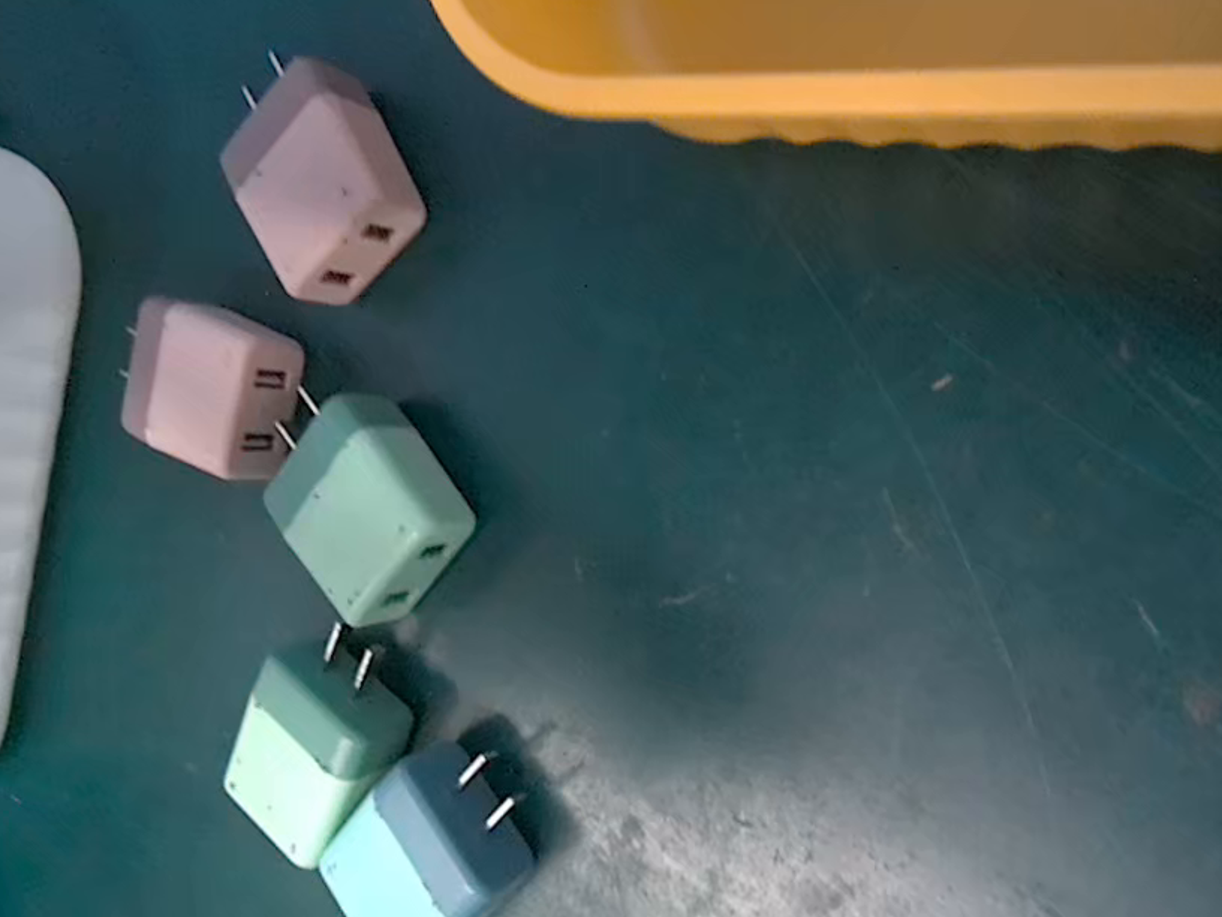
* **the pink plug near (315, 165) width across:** 0.04 m
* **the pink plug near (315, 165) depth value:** 0.26 m
